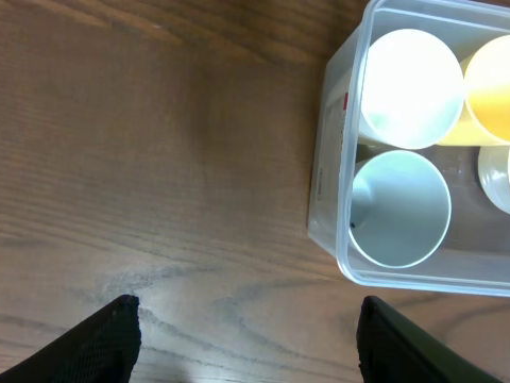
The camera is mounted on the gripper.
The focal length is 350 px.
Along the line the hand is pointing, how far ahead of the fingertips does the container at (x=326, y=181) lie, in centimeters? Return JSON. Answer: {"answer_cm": 15.8}
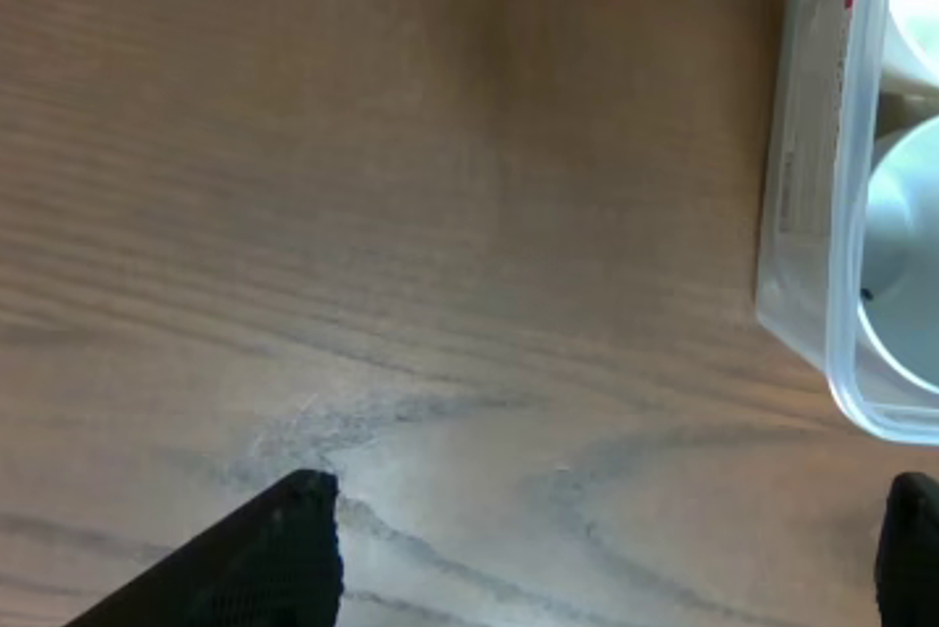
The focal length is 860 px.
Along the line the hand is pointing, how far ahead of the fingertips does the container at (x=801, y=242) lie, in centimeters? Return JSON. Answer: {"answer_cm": 14.7}
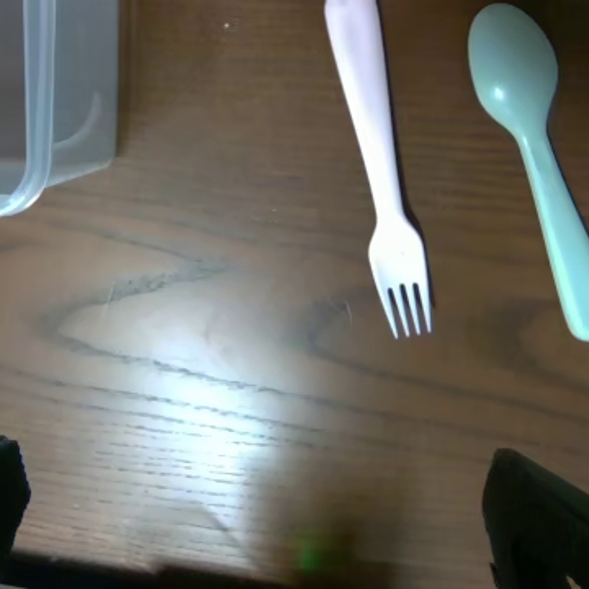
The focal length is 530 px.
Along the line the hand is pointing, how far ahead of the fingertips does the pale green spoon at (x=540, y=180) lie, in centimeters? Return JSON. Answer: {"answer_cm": 16.5}
